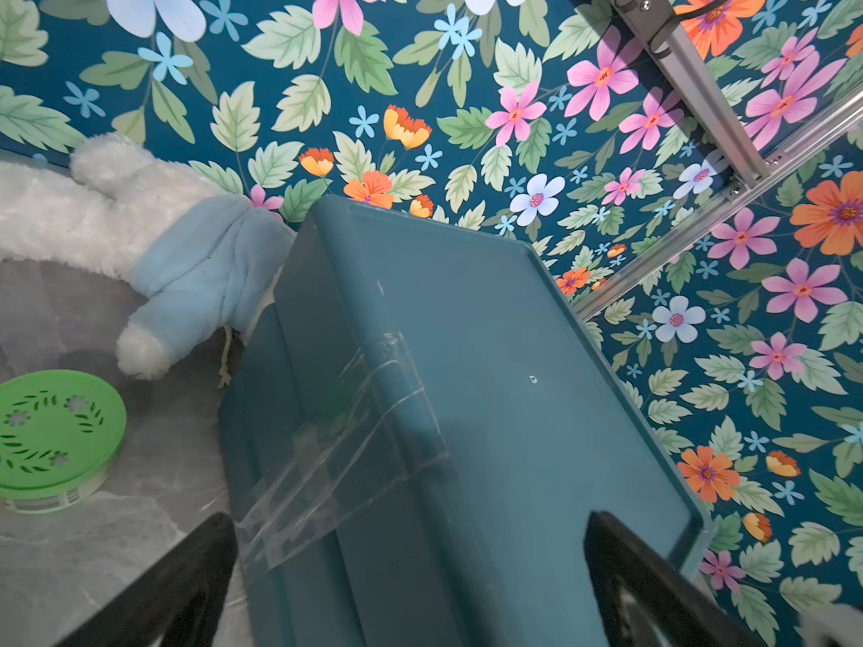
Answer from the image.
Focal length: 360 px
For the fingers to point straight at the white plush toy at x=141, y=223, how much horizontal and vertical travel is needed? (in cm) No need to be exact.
Left by 21 centimetres; up by 3 centimetres.

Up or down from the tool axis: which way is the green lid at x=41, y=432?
Down.

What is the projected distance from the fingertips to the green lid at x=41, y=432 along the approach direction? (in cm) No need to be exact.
9 centimetres.

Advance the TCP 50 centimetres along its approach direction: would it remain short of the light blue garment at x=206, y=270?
No.

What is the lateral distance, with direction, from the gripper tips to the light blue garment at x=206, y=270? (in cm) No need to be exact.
Left by 17 centimetres.

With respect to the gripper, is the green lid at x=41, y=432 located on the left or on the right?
Left.

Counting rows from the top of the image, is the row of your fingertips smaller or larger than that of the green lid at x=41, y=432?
Larger.

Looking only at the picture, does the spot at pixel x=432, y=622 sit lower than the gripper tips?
Yes.

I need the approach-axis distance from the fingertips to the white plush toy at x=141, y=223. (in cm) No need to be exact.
22 centimetres.

